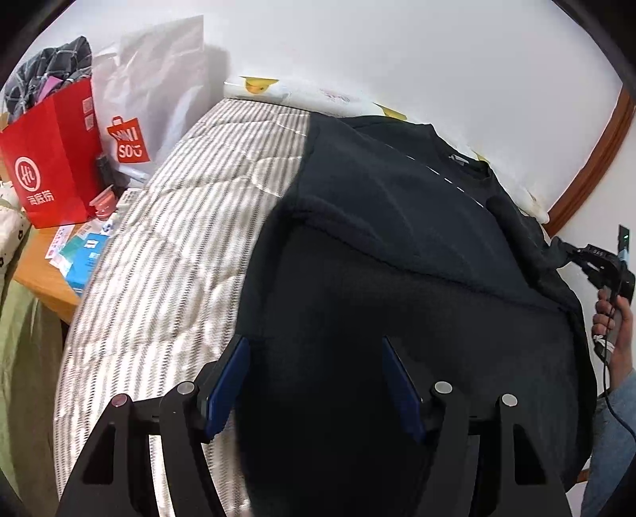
### How far away from the viewer does the surface at (258, 351) sit? (in metres) Number only.
0.130

### Would you say the surface at (267, 193) or the surface at (398, 164) is farther from the camera?
surface at (398, 164)

### hey which is further back, the surface at (382, 209) or the surface at (287, 244)
surface at (382, 209)

### depth from camera for the surface at (508, 353)
(in metres) Number only.
0.178

### How far away from the viewer does the surface at (344, 169) sit? (in metres) Number only.
0.217

